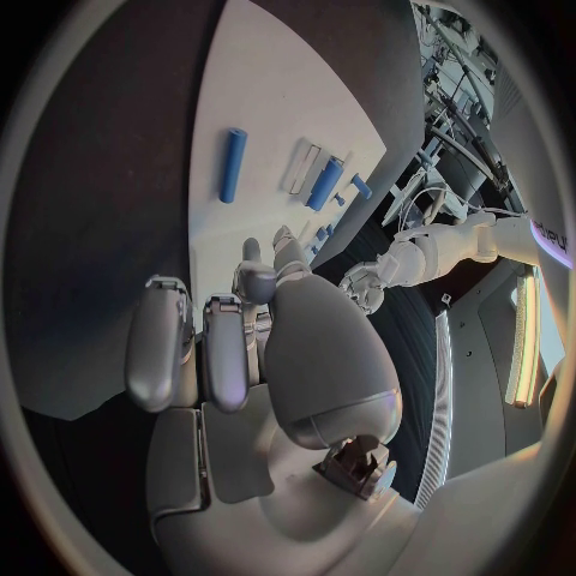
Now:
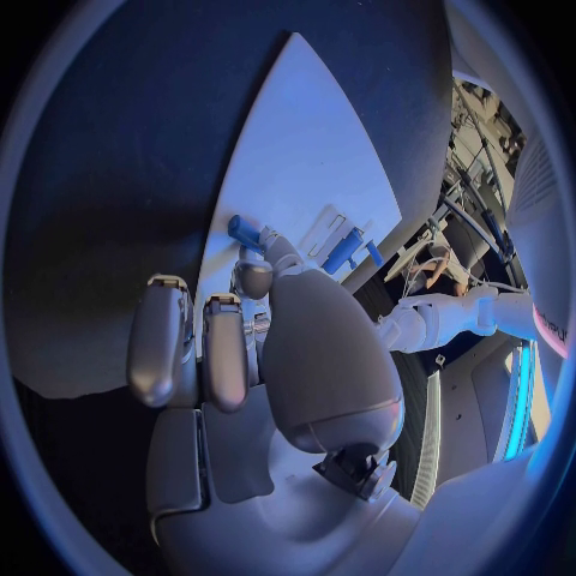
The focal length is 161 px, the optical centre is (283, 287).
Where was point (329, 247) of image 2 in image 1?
[310, 182]
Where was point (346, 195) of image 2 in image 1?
[317, 126]
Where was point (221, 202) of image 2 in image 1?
[194, 154]
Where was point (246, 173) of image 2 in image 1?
[212, 122]
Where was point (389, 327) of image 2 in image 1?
[387, 261]
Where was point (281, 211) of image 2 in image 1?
[253, 152]
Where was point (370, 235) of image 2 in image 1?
[353, 168]
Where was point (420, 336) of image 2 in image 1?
[420, 267]
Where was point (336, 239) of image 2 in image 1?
[316, 172]
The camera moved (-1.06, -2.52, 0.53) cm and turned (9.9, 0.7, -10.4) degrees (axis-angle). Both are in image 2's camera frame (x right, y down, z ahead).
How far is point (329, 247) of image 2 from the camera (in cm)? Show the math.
In image 1: (310, 182)
Lens distortion: too large to triangulate
Estimated depth ~ 19.8 cm
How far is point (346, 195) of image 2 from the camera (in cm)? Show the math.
In image 1: (317, 126)
Lens distortion: too large to triangulate
Estimated depth ~ 15.6 cm
